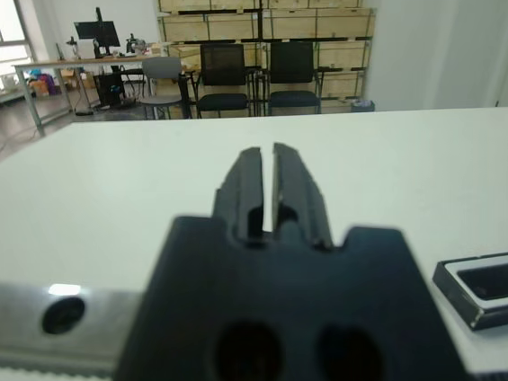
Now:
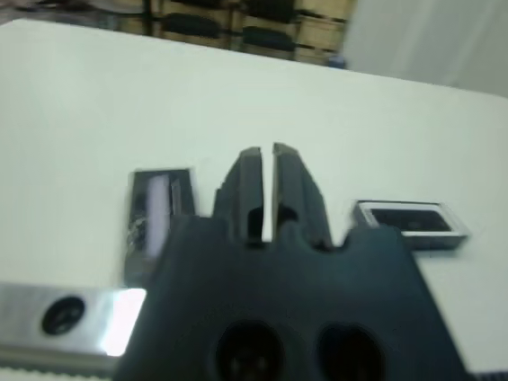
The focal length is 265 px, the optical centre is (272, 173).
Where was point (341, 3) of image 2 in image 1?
[357, 53]
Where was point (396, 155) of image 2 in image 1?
[464, 194]
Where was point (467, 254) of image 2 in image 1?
out of view
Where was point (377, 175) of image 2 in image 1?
[449, 222]
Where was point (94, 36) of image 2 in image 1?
[139, 127]
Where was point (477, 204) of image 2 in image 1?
out of view
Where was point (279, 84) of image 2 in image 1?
[312, 138]
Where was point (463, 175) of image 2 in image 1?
out of view
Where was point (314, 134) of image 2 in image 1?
[361, 184]
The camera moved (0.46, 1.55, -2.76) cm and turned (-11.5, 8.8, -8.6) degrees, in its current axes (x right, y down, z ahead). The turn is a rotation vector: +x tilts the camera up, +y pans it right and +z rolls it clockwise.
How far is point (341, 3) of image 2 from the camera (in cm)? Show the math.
In image 1: (357, 53)
Lens distortion: small
Without the rotation = (357, 53) rotated by (11.5, -8.8, 8.6) degrees = (343, 2)
Disparity in x = 343 - 341 = 2 px, too small to triangulate
Depth by eye ≈ 275.2 cm
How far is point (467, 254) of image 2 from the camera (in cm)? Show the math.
In image 1: out of view, so can't triangulate
Depth by eye ≈ 28.9 cm
